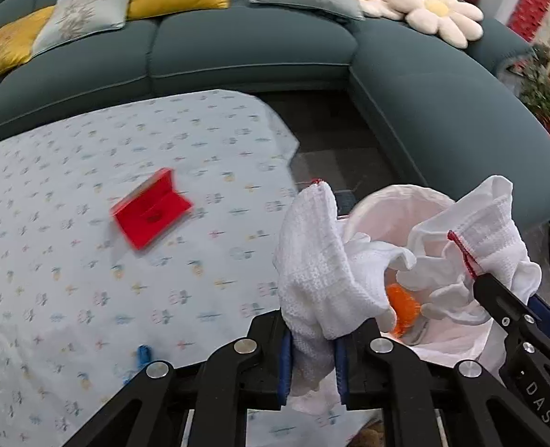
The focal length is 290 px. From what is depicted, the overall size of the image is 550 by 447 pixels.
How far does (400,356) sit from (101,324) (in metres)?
0.309

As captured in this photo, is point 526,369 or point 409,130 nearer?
point 526,369

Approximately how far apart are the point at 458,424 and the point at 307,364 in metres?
0.053

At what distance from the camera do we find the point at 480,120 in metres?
0.628

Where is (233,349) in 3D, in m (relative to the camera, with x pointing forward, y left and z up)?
(0.077, 0.013, -0.036)

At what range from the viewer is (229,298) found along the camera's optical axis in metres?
0.298

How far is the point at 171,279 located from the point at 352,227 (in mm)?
211

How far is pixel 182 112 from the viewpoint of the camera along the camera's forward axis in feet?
1.499

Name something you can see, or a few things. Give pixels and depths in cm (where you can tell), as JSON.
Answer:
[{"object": "pale blue patterned cloth", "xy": [52, 248]}, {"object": "white knit glove", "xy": [316, 267], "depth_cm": 8.6}, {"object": "teal corner sofa", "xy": [241, 49], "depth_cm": 78.3}, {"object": "red open box", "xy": [151, 210], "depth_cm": 34.2}, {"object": "white-lined trash bin", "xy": [387, 205], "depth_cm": 37.4}]

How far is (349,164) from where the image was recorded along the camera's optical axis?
103.9 cm

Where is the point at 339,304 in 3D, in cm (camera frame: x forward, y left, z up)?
(8.1, -1.9, -2.4)

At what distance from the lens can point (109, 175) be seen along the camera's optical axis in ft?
1.226

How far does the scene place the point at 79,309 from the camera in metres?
0.269

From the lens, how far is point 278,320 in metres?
0.092

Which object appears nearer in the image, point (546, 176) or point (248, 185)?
point (248, 185)

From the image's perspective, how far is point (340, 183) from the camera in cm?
98.3

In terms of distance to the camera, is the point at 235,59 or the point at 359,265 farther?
the point at 235,59

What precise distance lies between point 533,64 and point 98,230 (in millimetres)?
2107
